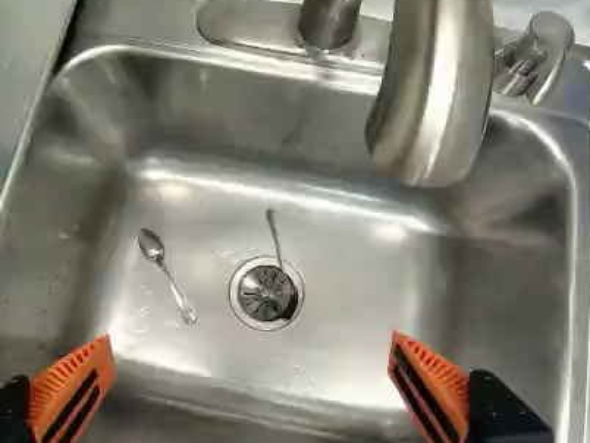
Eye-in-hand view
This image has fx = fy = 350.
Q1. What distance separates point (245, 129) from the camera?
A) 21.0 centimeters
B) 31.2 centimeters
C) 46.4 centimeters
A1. C

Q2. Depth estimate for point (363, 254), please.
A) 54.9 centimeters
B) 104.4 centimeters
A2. A

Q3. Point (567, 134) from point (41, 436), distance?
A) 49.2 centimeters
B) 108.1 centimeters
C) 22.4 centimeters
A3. A

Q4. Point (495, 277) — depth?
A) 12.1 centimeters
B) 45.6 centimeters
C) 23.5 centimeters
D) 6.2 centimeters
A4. B

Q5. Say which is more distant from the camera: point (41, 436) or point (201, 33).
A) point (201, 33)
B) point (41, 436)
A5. A

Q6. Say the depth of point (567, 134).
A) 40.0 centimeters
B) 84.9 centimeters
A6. A

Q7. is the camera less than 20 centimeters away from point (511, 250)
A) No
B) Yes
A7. A

